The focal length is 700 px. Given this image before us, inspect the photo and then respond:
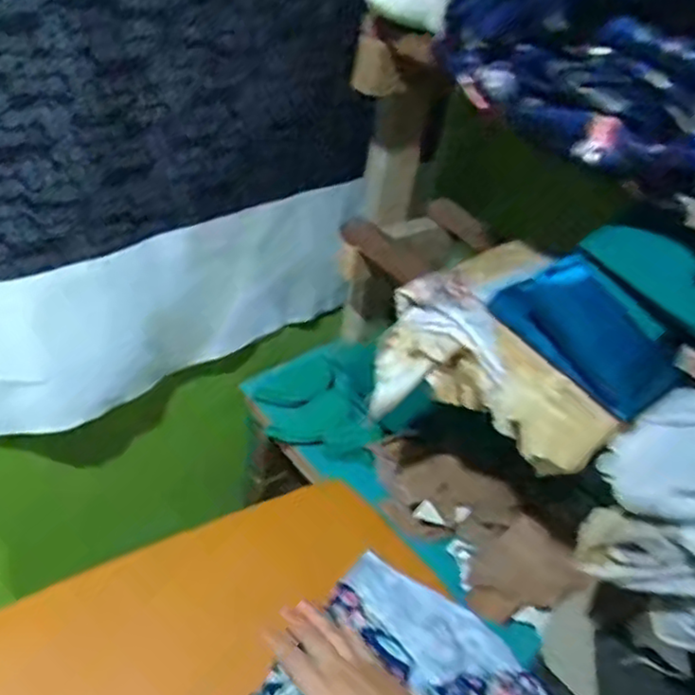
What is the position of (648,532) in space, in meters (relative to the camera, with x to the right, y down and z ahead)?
(0.243, 0.150, 0.578)

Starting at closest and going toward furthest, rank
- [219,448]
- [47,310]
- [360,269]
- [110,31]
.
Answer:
[110,31]
[47,310]
[360,269]
[219,448]

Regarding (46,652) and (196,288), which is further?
(196,288)

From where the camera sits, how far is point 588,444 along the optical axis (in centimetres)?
60.5

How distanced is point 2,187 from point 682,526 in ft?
2.170

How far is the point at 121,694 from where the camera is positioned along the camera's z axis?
72.5 centimetres

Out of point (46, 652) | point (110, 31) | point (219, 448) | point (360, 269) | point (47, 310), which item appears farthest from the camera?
point (219, 448)

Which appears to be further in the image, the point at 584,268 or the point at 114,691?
the point at 114,691

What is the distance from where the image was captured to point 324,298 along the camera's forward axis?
107.5 centimetres

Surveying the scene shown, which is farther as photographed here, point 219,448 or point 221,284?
point 219,448

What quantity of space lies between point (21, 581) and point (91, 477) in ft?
0.566

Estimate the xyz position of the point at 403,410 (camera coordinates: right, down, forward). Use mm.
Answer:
(71, 80, 895)

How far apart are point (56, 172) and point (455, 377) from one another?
1.450ft

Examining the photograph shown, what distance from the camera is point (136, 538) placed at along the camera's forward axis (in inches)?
42.44

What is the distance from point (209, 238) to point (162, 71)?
23.6cm

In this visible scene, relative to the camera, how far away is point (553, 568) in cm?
80.5

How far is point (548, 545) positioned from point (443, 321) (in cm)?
31.9

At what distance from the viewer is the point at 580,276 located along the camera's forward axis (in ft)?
1.974

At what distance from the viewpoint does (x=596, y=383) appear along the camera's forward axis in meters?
0.610

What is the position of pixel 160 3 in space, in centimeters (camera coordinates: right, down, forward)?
(-17.9, -32.9, 65.4)

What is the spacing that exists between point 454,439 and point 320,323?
0.335m

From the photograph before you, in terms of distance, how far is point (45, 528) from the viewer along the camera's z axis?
1.001 m

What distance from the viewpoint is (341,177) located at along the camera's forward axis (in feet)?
2.992
